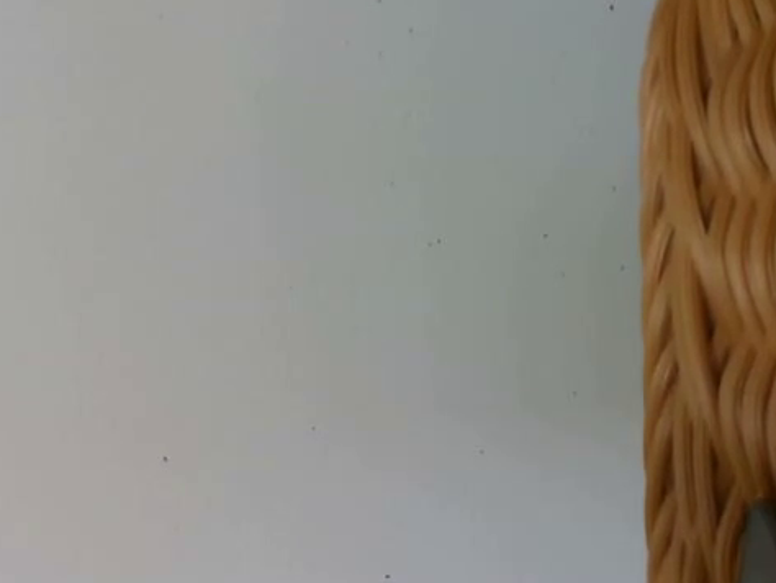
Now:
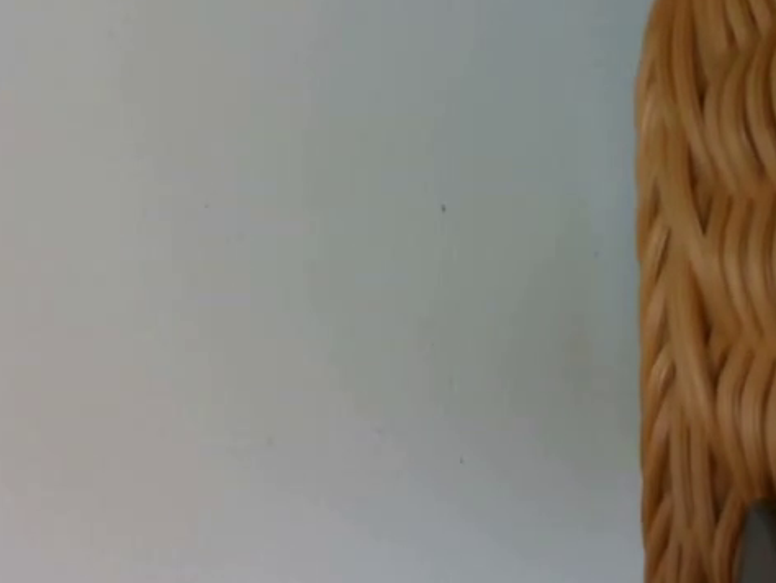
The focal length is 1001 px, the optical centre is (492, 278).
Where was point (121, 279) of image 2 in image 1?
[306, 77]
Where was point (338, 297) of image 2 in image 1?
[511, 102]
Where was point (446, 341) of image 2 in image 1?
[617, 151]
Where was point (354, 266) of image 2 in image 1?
[527, 70]
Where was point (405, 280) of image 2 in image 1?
[577, 87]
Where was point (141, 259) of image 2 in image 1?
[324, 58]
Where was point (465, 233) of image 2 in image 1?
[638, 38]
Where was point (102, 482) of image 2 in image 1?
[296, 278]
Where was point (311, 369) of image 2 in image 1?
[487, 175]
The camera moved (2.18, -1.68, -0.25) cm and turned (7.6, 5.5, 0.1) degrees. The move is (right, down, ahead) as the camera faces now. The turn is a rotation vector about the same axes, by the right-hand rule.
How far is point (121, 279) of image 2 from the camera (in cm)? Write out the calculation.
Match in image 1: (306, 77)
Lens distortion: small
Without the rotation = (306, 77) rotated by (-7.6, -5.5, -0.1) degrees = (208, 210)
Shift in x = 208 - 121 = 87 px
Pixels from centre = 208 - 492 = -284 px
Depth = (focal length · move right - pixels from centre · move ahead) / shift = (1001 · 2.18 - (-284) · (-0.25)) / 87 = (2182.18 - 71) / 87 = 2111.18 / 87 = 24.3 cm
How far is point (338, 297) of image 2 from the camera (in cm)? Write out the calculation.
Match in image 1: (511, 102)
Lens distortion: small
Without the rotation = (511, 102) rotated by (-7.6, -5.5, -0.1) degrees = (415, 236)
Shift in x = 415 - 338 = 77 px
Pixels from centre = 415 - 492 = -77 px
Depth = (focal length · move right - pixels from centre · move ahead) / shift = (1001 · 2.18 - (-77) · (-0.25)) / 77 = (2182.18 - 19.25) / 77 = 2162.93 / 77 = 28.1 cm
